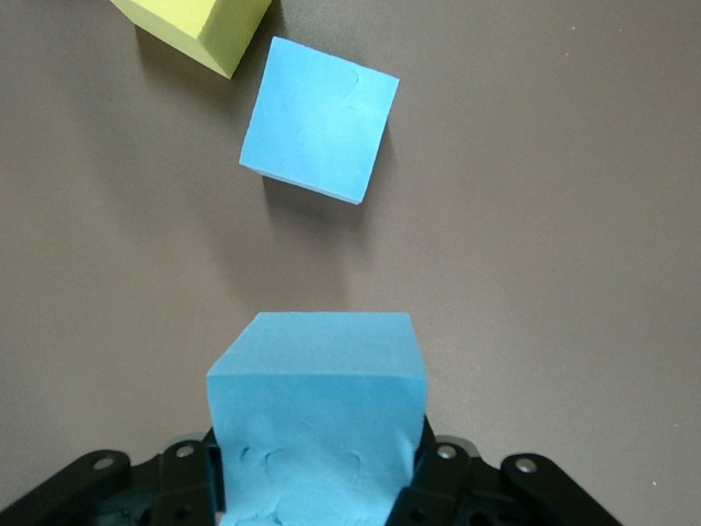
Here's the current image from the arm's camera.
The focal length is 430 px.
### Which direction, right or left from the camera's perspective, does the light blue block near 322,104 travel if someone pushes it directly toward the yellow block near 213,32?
Left

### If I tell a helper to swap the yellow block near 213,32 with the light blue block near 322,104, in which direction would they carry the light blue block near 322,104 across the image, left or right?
Left

